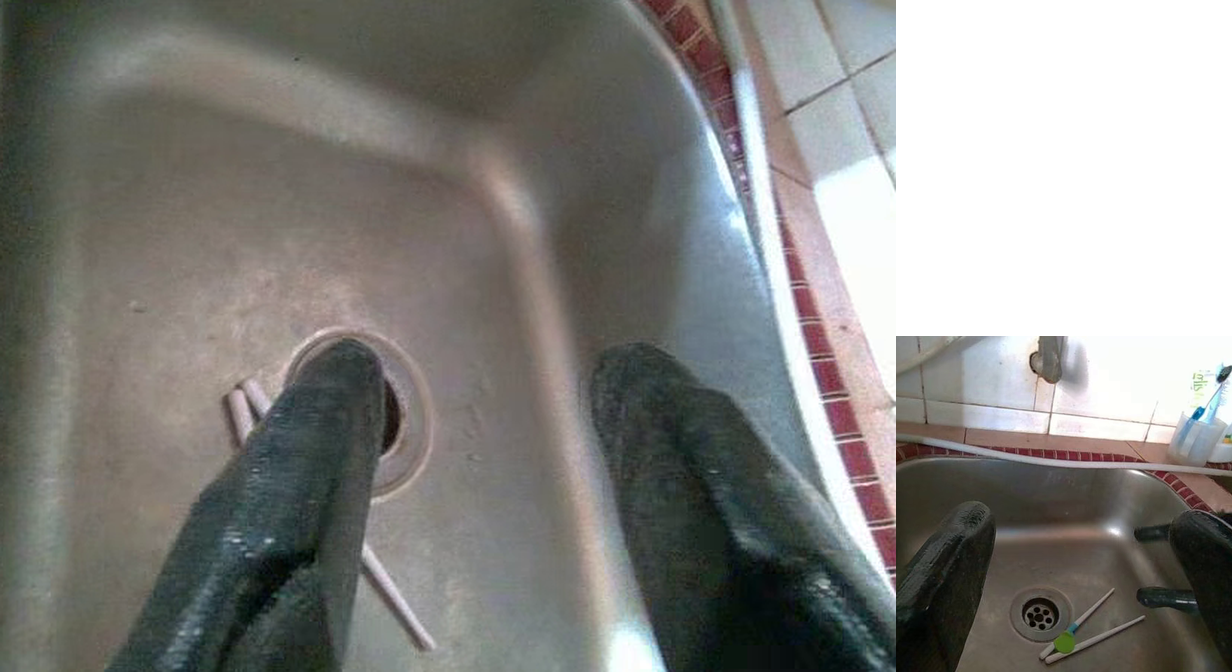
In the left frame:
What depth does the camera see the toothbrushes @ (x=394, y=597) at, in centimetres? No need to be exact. Around 29 centimetres
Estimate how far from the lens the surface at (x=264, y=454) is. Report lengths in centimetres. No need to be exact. Around 6 centimetres
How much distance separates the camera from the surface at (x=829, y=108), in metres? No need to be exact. Around 0.37 metres
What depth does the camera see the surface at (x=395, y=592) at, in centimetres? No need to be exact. Around 29 centimetres
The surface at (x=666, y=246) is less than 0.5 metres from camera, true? Yes
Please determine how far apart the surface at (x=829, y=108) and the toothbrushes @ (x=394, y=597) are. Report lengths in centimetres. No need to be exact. Around 38 centimetres
